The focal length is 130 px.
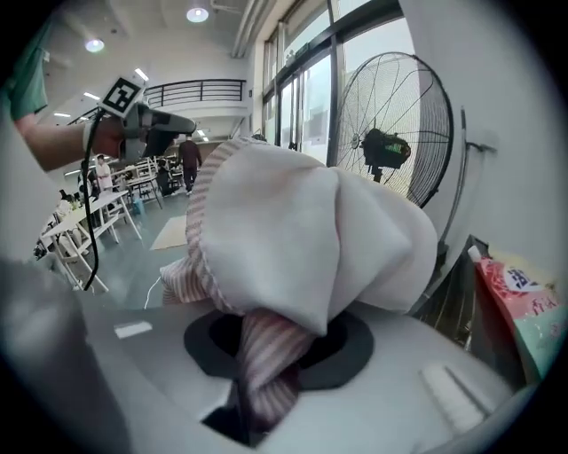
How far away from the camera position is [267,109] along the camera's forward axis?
2771mm

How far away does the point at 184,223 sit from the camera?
1.992 meters

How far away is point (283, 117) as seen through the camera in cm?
220.2

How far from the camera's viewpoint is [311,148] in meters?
1.745

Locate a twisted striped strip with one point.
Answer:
(264, 359)

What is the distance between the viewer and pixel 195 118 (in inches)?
121.41

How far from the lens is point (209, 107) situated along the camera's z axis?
9.740 feet

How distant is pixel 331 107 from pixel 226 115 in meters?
3.647

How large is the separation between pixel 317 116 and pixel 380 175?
146.7 cm

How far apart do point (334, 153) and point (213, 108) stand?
4.055 m

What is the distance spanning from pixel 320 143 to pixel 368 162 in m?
1.243

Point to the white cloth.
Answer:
[302,235]

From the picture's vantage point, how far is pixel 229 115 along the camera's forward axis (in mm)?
3325

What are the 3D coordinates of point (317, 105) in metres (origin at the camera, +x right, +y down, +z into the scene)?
(0.461, -1.518, 1.398)

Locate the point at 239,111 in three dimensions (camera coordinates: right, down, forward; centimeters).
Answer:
(-131.2, -339.2, 334.9)

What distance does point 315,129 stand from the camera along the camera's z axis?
5.124 feet
